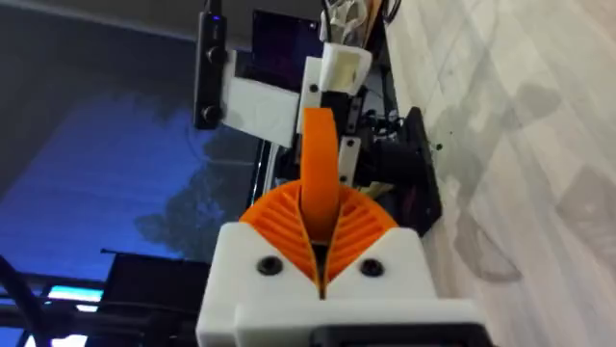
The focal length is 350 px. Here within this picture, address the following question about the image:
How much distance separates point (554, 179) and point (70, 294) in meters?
2.506

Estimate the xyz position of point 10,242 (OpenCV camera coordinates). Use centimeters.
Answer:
(-184.0, 45.1, 214.0)

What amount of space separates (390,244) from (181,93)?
3.106 m

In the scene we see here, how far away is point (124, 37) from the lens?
3130 millimetres

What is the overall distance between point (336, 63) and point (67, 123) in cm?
295.2

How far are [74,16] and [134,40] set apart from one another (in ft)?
1.778

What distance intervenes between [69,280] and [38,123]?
1220mm

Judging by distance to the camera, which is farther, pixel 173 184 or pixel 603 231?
pixel 173 184

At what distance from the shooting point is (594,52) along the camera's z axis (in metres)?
0.254

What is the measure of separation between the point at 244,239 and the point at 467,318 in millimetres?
90

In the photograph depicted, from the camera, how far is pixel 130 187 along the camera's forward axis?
96.72 inches

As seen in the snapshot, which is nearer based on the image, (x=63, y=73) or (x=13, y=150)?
(x=13, y=150)

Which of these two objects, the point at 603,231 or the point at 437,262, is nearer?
the point at 603,231

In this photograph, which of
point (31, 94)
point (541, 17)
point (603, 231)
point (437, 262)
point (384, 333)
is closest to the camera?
point (384, 333)

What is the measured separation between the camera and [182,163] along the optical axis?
8.653 feet

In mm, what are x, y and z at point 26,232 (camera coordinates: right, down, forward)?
(-1777, 401, 2185)

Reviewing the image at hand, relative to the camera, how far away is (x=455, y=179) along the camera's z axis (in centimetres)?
41.3

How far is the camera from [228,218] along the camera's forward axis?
2497mm

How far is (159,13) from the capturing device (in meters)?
3.052

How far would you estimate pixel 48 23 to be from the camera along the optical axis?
302.9 cm

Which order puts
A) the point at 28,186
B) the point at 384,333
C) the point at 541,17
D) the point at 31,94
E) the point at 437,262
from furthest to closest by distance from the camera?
the point at 31,94
the point at 28,186
the point at 437,262
the point at 541,17
the point at 384,333

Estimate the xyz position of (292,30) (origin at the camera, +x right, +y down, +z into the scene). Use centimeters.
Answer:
(-10.2, -69.2, 176.6)

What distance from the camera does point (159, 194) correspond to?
247.7 cm
